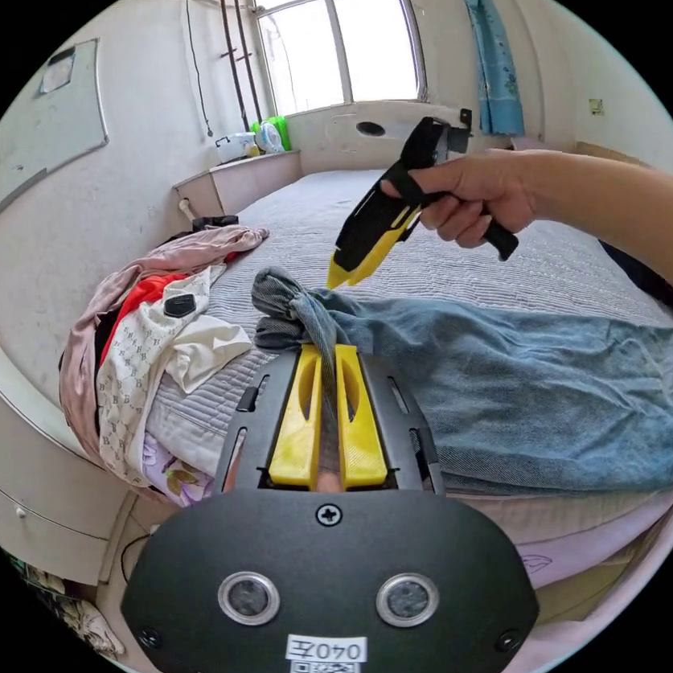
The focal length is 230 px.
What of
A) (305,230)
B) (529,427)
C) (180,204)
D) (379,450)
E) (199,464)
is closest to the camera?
(379,450)

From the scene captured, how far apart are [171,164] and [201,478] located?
153.2 centimetres

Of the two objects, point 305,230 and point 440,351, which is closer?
point 440,351

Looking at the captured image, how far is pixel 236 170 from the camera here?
1019 mm

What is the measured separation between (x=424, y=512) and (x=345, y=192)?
1152mm

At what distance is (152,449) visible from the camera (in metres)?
0.21

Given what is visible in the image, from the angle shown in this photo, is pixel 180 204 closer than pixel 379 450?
No

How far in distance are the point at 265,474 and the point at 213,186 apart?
1.34m

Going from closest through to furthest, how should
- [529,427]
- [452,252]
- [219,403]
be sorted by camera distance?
[529,427] < [219,403] < [452,252]

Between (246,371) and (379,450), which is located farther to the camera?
(246,371)

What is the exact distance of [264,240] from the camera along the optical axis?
61.5 cm

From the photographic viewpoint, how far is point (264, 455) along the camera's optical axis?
6.5 cm

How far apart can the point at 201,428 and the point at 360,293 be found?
0.28 meters

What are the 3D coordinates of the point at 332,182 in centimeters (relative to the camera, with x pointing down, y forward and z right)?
(-93.4, 119.0, -2.3)

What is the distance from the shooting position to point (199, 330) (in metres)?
0.29

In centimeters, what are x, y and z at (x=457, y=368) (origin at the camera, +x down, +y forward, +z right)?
(3.1, 20.1, 11.7)

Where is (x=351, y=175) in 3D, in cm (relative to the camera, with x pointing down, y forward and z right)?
(-110.4, 133.1, 10.6)

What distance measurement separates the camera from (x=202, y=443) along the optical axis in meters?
0.20

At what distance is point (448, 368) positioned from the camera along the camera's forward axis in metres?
0.20

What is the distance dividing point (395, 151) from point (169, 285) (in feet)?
6.33

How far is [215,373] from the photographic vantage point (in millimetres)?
257

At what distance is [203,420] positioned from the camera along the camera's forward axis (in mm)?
218

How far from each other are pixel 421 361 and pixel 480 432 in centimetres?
8.9
